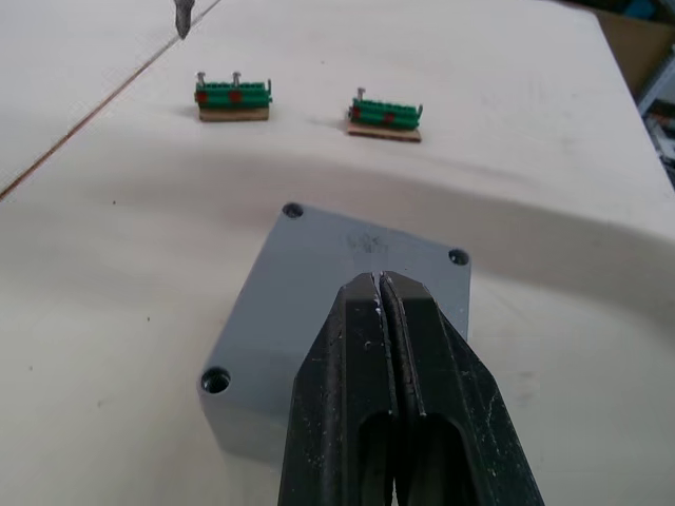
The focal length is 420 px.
In this picture, how far from the camera is the lid at pixel (348, 264)? I need it in cm.
Answer:
13.9 cm
In this picture, how far from the camera is the spot at (319, 362)? I need it in cm.
Answer:
7.1 cm
In this picture, how far from the camera is the spot at (485, 142)? I need it in cm.
Answer:
29.0 cm
In this picture, how far from the camera is the spot at (463, 196)? I need it in cm.
Answer:
25.1 cm
In this picture, how far from the camera is the spot at (482, 157)? I need it in cm.
Answer:
27.9 cm
In this picture, how far from the camera is the spot at (411, 120)? I need it in cm.
Answer:
27.4 cm
the depth at the spot at (147, 279)? I need it in cm.
Answer:
18.4 cm
